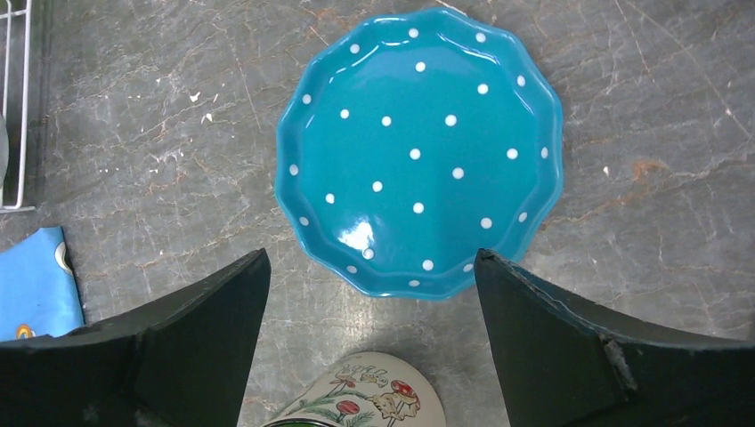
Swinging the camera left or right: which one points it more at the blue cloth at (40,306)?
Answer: left
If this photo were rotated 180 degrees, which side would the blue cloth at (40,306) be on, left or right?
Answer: right
